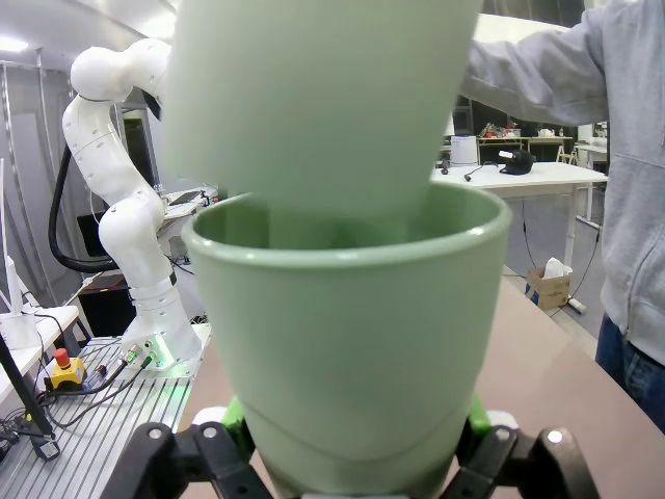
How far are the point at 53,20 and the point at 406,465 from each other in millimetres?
4227

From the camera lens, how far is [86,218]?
2336 millimetres

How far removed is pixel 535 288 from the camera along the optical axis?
2.225 m

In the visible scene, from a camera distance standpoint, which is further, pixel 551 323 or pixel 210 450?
pixel 551 323

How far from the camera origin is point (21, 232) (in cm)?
270.1

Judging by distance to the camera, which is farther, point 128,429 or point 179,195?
point 179,195

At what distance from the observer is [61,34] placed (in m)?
2.604

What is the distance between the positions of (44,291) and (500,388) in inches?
161.80

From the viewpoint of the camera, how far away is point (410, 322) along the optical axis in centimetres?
6.3

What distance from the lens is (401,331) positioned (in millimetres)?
63

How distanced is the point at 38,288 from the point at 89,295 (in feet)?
5.579

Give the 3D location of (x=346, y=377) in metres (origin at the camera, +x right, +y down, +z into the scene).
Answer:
(0.003, 0.022, 0.068)

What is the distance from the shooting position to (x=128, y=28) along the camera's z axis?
10.332ft

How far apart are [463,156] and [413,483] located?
4.971 metres

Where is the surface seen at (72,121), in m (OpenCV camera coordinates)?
(-0.525, -0.281, 0.583)

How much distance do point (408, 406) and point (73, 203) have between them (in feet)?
16.510

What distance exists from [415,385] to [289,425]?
0.031 m

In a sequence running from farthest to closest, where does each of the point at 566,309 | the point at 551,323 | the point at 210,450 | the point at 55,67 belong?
the point at 55,67
the point at 566,309
the point at 551,323
the point at 210,450

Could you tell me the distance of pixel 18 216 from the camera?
2.655 metres

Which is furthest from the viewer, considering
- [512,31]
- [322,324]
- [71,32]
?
[512,31]

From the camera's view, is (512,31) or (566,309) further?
(512,31)

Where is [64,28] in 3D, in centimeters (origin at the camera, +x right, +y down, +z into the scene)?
(-272.3, -236.0, 253.0)

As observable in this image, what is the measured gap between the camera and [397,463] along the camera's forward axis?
83 mm
